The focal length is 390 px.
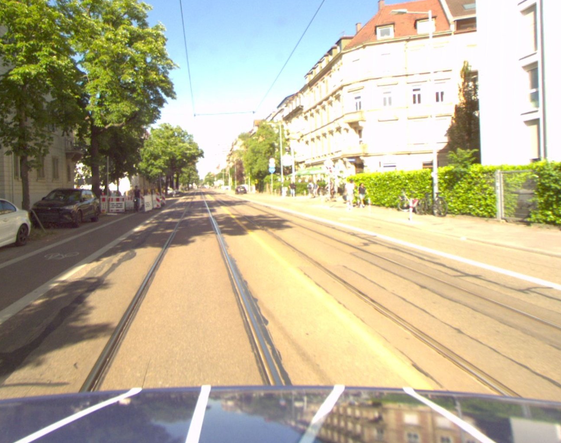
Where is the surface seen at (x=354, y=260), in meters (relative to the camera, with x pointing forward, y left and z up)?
(8.47, -1.38, -0.76)

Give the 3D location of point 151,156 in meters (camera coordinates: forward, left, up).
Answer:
(44.11, 15.37, 7.65)

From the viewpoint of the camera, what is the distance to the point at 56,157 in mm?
24372

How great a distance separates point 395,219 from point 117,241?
35.5 ft

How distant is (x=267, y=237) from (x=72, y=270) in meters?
5.60

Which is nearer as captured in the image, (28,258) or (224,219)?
(28,258)

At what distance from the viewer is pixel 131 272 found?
7.33m

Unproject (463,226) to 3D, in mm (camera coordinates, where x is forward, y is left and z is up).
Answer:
(14440, -5806, -108)

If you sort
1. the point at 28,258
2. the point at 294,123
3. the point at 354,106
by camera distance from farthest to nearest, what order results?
the point at 294,123
the point at 354,106
the point at 28,258

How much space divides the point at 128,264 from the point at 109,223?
10.9 m

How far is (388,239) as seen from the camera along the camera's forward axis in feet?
38.2

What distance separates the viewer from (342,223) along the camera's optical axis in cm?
1547

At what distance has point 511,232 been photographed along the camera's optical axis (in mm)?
12965

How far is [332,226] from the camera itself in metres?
14.5

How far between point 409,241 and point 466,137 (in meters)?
28.9

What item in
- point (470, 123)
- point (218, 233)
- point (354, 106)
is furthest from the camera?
point (354, 106)

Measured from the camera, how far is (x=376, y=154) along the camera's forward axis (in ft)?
138

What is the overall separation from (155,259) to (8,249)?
4.26 meters

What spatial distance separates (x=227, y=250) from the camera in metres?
9.68

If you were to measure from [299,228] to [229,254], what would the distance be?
15.5ft

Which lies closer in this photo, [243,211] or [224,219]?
[224,219]

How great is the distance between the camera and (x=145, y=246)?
34.7 ft

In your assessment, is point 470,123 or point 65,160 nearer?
point 65,160
